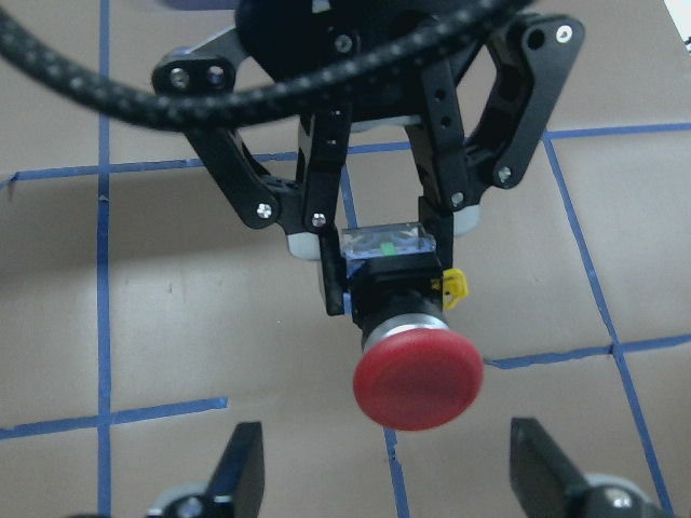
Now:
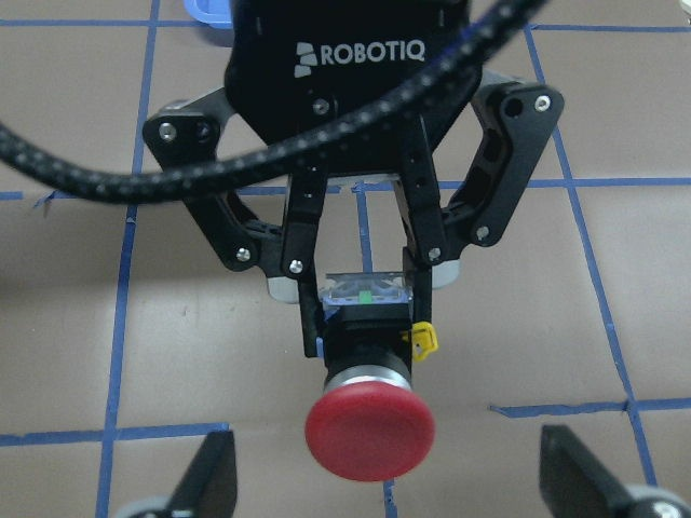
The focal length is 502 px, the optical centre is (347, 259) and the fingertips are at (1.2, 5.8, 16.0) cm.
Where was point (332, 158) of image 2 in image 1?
[356, 95]
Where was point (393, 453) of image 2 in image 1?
[444, 401]
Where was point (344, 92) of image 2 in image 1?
[368, 28]
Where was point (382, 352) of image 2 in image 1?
[419, 300]
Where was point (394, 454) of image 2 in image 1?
[445, 402]
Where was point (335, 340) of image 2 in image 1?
[364, 294]
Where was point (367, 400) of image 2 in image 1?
[418, 348]
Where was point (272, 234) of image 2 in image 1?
[290, 189]
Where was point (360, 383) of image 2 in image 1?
[406, 331]
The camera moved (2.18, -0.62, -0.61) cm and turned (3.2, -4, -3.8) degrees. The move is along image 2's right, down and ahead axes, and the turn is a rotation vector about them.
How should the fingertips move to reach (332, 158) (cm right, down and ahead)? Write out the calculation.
Match in image 1: (356, 95)
Lens distortion: small
Corrected for the turn = (356, 95) rotated by (-3.2, 4, 3.8) degrees = (401, 127)
Parallax in x = 401 − 332 = 69 px
Pixels from centre = 401 − 347 = 54 px
Depth = (focal length × move right − pixels from centre × move ahead) / parallax = (502 × 2.18 − 54 × (-0.61)) / 69 = (1094.36 − (-32.94)) / 69 = 1127.3 / 69 = 16.3 cm
Right of the camera = (x − centre x) × depth / focal length = (332 − 347) × 16.3 / 502 = -0.5 cm
Down from the camera = (y − centre y) × depth / focal length = (158 − 259) × 16.3 / 502 = -3.3 cm
Offset = (right, down, depth) − fingertips = (-0.5, -3.3, 16.3) − (1.2, 5.8, 16.0) = (-1.7, -9.1, 0.3) cm
Between the fingers? no
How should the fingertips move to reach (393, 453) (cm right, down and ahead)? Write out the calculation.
Match in image 1: (444, 401)
Lens distortion: small
Corrected for the turn = (444, 401) rotated by (-3.2, 4, 3.8) degrees = (472, 442)
Parallax in x = 472 − 393 = 79 px
Pixels from centre = 472 − 347 = 125 px
Depth = (focal length × move right − pixels from centre × move ahead) / parallax = (502 × 2.18 − 125 × (-0.61)) / 79 = (1094.36 − (-76.25)) / 79 = 1170.61 / 79 = 14.8 cm
Right of the camera = (x − centre x) × depth / focal length = (393 − 347) × 14.8 / 502 = 1.4 cm
Down from the camera = (y − centre y) × depth / focal length = (453 − 259) × 14.8 / 502 = 5.7 cm
Offset = (right, down, depth) − fingertips = (1.4, 5.7, 14.8) − (1.2, 5.8, 16.0) = (0.2, -0.1, -1.2) cm
Between the fingers? yes
